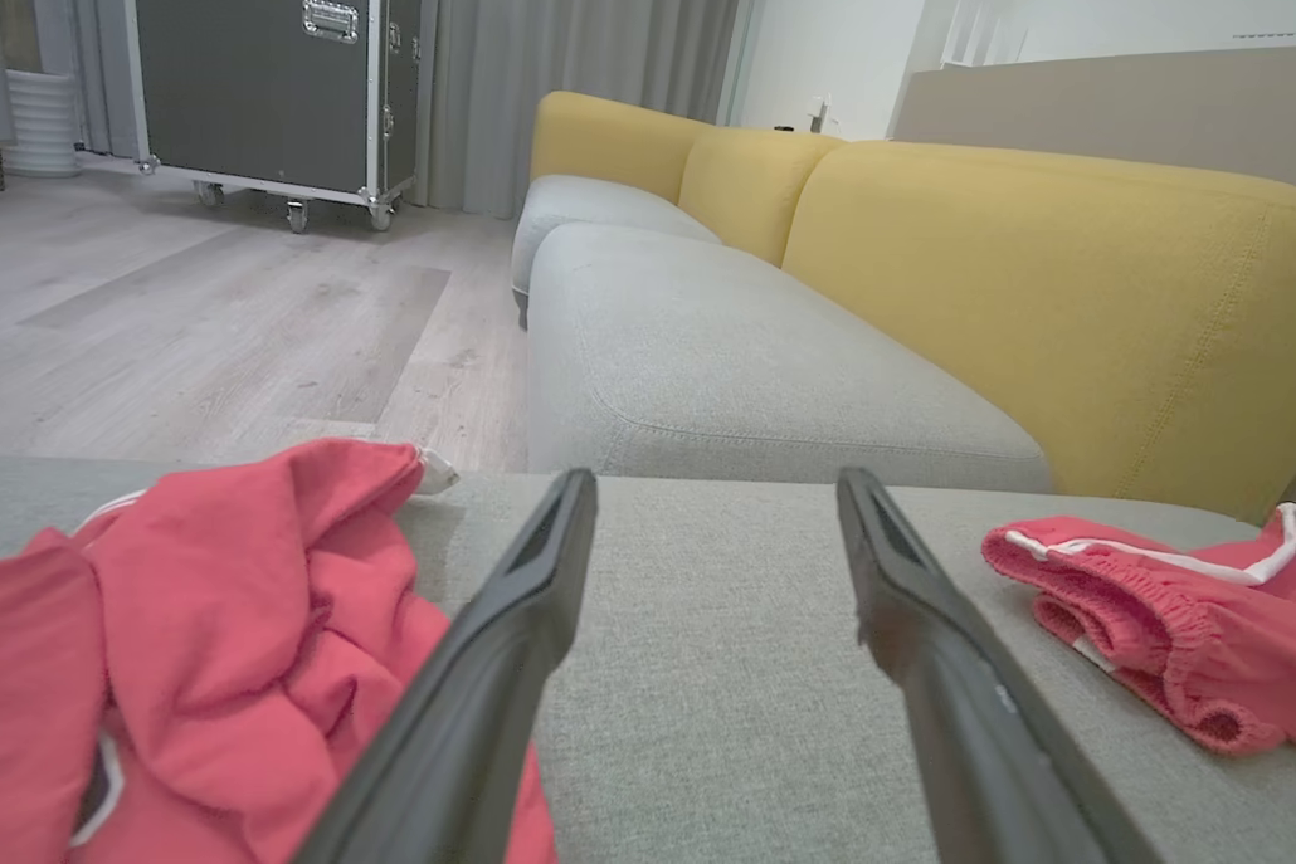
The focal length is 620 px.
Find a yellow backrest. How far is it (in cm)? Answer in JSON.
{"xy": [1145, 299], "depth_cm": 67.0}
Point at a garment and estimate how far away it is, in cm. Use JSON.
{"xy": [1262, 633], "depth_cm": 23.8}
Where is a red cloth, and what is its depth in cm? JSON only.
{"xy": [244, 633], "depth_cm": 16.4}
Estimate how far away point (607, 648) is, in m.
0.23
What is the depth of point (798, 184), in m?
1.55
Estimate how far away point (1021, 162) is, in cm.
92.6
